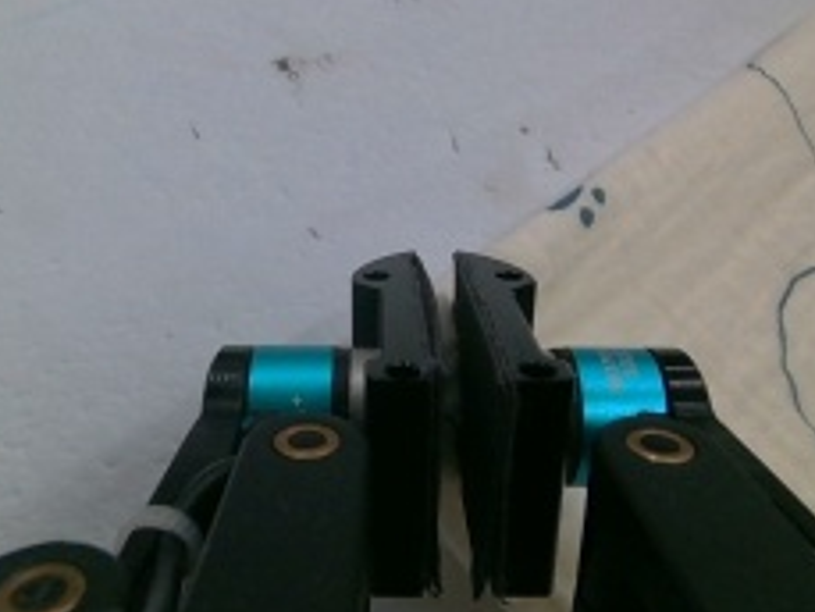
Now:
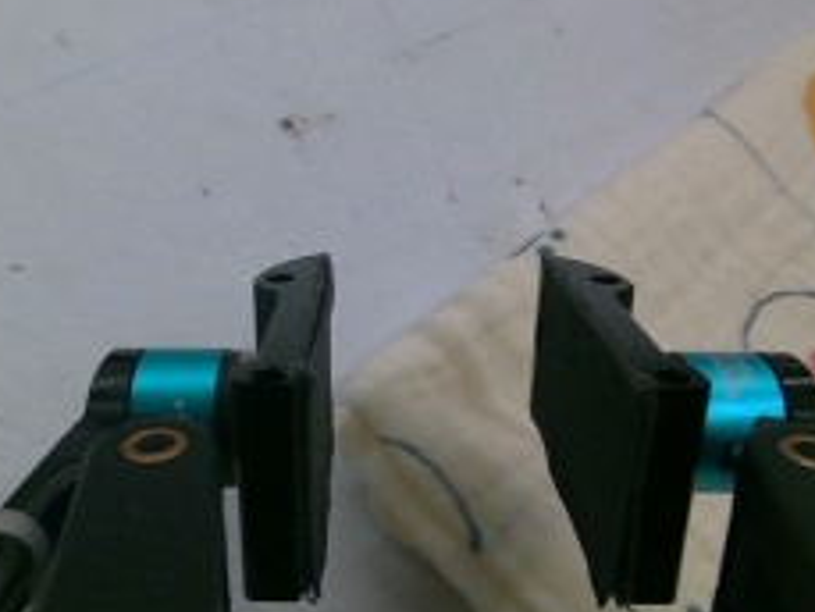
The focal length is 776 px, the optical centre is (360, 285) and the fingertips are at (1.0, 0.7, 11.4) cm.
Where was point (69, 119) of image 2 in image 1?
[51, 54]
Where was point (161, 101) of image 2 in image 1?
[149, 37]
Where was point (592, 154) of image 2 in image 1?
[602, 104]
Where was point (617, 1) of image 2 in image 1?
out of view
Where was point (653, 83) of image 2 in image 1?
[670, 32]
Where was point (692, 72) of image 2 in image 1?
[711, 21]
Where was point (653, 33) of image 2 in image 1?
out of view
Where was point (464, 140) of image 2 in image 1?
[468, 85]
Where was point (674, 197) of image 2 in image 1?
[711, 163]
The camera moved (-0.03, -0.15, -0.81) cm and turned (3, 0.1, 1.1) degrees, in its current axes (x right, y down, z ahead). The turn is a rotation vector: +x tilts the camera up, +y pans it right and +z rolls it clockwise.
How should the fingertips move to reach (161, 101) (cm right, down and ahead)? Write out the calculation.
Match in image 1: (149, 37)
Lens distortion: small
Without the rotation = (149, 37) rotated by (-3, -0.1, -1.1) degrees = (146, 85)
Shift in y = 85 − 101 = -16 px
Pixels from centre = 85 − 285 = -200 px
Depth = (focal length × move down − pixels from centre × move ahead) ÷ shift = (776 × (-0.15) − (-200) × (-0.81)) ÷ (-16) = (-116.4 − 162) ÷ (-16) = -278.4 ÷ (-16) = 17.4 cm
Right of the camera = (x − centre x) × depth ÷ focal length = (161 − 360) × 17.4 ÷ 776 = -4.5 cm
Down from the camera = (y − centre y) × depth ÷ focal length = (101 − 285) × 17.4 ÷ 776 = -4.1 cm
Offset = (right, down, depth) − fingertips = (-4.5, -4.1, 17.4) − (1.0, 0.7, 11.4) = (-5.5, -4.8, 6.0) cm
Would closing now pinch that exact spot? no
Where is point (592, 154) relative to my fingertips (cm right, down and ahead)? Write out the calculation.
Match in image 1: (602, 104)
Lens distortion: small
Without the rotation = (602, 104) rotated by (-3, -0.1, -1.1) degrees = (595, 142)
Shift in y = 142 − 154 = -12 px
Pixels from centre = 142 − 285 = -143 px
Depth = (focal length × move down − pixels from centre × move ahead) ÷ shift = (776 × (-0.15) − (-143) × (-0.81)) ÷ (-12) = (-116.4 − 115.83) ÷ (-12) = -232.23 ÷ (-12) = 19.4 cm
Right of the camera = (x − centre x) × depth ÷ focal length = (592 − 360) × 19.4 ÷ 776 = 5.8 cm
Down from the camera = (y − centre y) × depth ÷ focal length = (154 − 285) × 19.4 ÷ 776 = -3.3 cm
Offset = (right, down, depth) − fingertips = (5.8, -3.3, 19.4) − (1.0, 0.7, 11.4) = (4.8, -4.0, 8.0) cm
Would closing now pinch that exact spot? no
